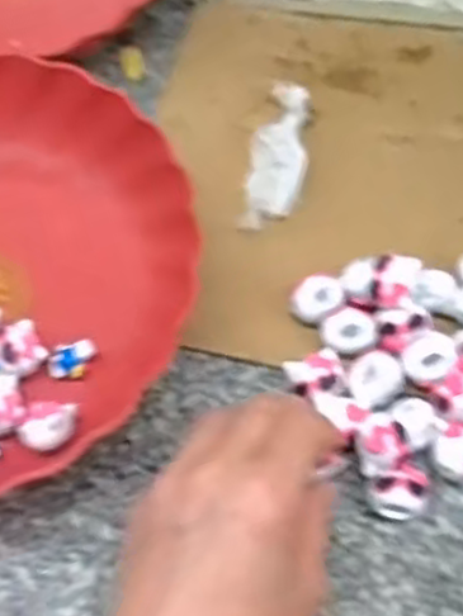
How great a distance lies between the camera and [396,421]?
1.349 feet

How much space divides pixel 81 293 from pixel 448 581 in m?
0.22

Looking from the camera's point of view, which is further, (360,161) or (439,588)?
(360,161)

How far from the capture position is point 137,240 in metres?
0.46

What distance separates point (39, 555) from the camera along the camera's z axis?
1.332ft

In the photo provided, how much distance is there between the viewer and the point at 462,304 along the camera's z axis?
1.469 ft

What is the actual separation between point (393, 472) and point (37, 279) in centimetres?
20.7

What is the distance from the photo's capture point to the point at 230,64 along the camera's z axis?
547 millimetres

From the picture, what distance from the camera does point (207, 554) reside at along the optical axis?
33.0cm

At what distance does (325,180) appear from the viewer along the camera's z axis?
50.3 centimetres

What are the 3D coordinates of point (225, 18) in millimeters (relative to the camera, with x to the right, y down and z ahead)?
(-4, -178, 560)

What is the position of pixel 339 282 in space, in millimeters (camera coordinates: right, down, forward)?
(53, -13, 454)

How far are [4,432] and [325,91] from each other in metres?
0.28

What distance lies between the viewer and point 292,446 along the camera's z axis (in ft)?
1.17

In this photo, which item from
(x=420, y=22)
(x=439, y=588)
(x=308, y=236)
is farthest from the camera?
(x=420, y=22)

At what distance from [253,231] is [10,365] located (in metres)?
0.15

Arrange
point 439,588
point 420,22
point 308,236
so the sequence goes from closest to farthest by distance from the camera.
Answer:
point 439,588, point 308,236, point 420,22

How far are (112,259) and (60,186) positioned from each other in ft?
0.18

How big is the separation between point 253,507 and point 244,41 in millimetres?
323

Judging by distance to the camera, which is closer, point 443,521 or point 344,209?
point 443,521

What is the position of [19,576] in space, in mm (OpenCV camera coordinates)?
(-94, 118, 401)

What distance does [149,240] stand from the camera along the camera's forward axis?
0.45 metres
